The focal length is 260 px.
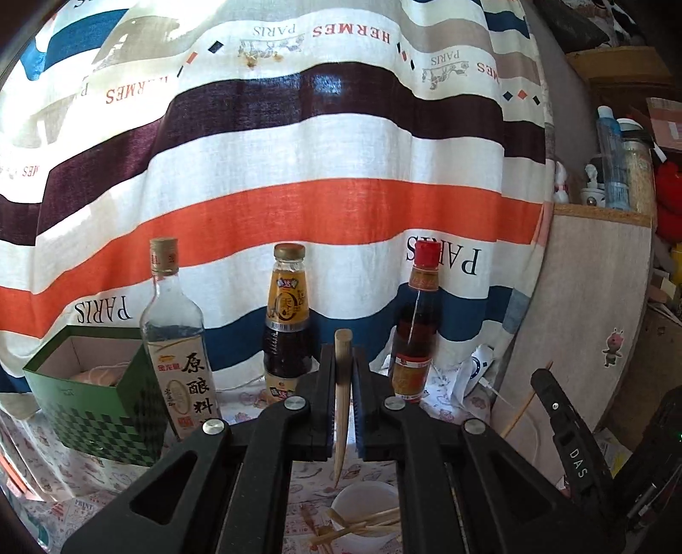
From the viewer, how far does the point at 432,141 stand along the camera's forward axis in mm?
304

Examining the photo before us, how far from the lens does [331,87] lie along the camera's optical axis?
0.660 feet

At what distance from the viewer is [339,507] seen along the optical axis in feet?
0.783

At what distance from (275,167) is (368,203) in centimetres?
10.5

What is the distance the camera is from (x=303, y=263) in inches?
10.98

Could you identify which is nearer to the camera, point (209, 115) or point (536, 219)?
point (209, 115)

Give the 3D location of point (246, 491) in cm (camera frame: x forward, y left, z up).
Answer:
(3.9, 2.0, -4.3)

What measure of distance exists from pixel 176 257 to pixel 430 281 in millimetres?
300

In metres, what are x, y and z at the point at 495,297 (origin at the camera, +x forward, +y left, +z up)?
(0.370, -0.251, -0.021)

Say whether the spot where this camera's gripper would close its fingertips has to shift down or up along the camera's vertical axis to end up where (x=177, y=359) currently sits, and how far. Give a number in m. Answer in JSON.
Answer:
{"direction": "down", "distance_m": 0.039}

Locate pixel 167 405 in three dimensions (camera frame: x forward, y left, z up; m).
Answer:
(0.219, 0.189, -0.132)

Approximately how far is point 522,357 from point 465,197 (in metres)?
0.267

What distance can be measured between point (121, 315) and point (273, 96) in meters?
0.320

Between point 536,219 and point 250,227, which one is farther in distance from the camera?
point 536,219

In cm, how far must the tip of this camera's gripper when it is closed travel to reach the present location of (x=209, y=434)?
8.3

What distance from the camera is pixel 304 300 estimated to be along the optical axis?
0.277 metres

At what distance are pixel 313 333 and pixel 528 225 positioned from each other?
33.5cm

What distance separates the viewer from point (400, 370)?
357 millimetres

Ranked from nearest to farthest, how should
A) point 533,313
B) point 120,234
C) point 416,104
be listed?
point 120,234 → point 416,104 → point 533,313

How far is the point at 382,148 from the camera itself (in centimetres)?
23.1

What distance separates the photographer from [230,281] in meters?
0.273

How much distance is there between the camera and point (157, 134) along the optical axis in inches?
7.82

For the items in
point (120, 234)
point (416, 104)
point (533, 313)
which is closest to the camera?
point (120, 234)

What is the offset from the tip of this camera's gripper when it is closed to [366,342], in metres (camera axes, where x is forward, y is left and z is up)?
(0.162, -0.031, -0.031)

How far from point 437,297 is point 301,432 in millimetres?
311

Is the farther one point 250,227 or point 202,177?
point 250,227

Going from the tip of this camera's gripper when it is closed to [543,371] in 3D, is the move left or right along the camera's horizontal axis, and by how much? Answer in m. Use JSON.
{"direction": "right", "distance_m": 0.167}
